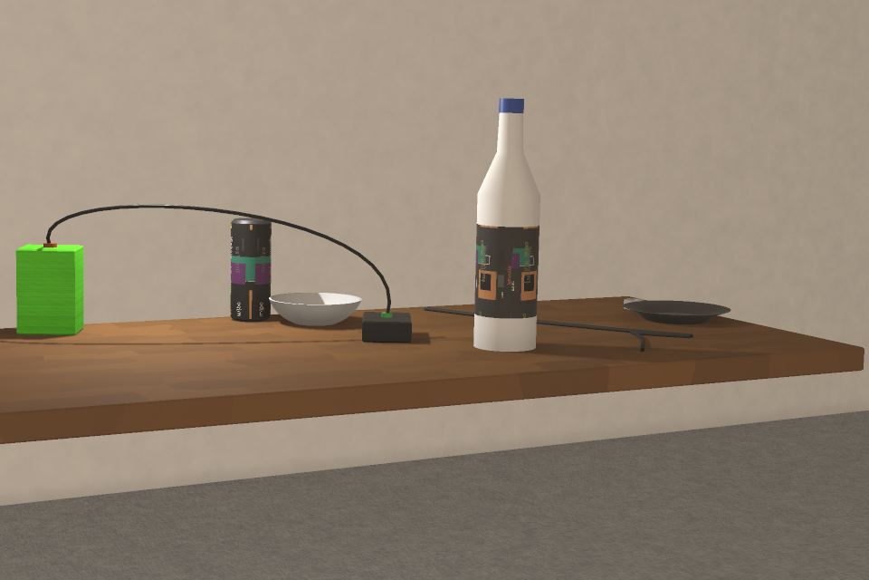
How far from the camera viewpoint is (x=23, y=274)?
1.933 metres

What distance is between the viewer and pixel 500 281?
1.889m

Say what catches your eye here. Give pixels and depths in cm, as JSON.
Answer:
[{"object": "bottle", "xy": [507, 243], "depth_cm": 188.2}]

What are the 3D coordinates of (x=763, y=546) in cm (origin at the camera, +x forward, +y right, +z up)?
(396.2, 82.4, -64.0)

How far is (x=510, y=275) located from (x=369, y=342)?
0.198 m

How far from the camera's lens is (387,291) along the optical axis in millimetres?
1991

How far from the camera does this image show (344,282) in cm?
459.8

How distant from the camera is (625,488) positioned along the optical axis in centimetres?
451.1

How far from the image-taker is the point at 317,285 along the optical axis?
4556 millimetres

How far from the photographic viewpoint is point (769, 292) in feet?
17.741

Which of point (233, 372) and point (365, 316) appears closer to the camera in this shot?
point (233, 372)

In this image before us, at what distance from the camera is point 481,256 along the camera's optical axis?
190.3 centimetres

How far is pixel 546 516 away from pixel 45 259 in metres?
2.474

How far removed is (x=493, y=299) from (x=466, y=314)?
0.972ft

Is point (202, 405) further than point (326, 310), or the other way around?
point (326, 310)

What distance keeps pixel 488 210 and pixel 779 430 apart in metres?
3.666

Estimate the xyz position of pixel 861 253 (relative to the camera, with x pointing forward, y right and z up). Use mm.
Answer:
(5596, 1509, 130)

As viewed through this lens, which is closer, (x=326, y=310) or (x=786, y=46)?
(x=326, y=310)
